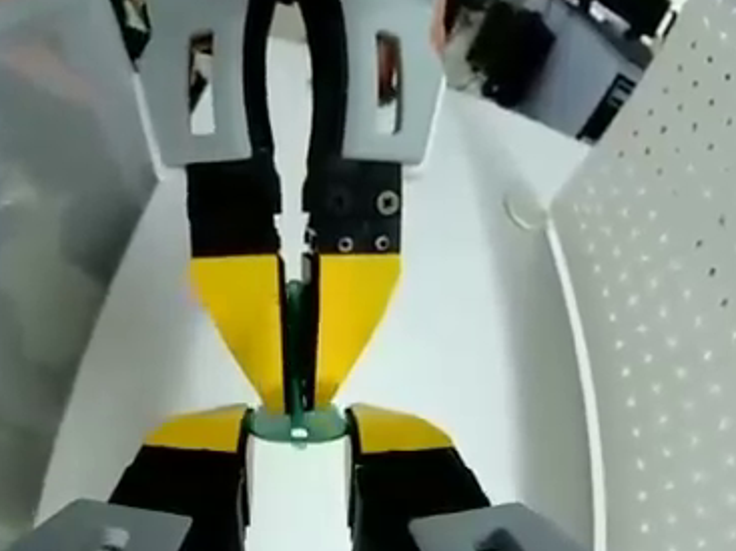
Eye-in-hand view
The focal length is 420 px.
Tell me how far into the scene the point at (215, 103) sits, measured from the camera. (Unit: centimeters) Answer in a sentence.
From the viewpoint of this photo, the point at (215, 103) is 8.7 centimeters away.
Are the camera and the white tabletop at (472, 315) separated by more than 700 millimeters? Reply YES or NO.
NO
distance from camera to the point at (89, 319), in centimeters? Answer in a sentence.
The point at (89, 319) appears at a camera distance of 23.3 centimeters.
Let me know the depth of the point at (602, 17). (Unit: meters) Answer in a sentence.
The camera is separated from the point at (602, 17) by 2.057 meters.
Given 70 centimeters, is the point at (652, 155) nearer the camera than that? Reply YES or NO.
YES
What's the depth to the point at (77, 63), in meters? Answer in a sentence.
In this image, the depth of the point at (77, 63) is roughly 0.202 meters.
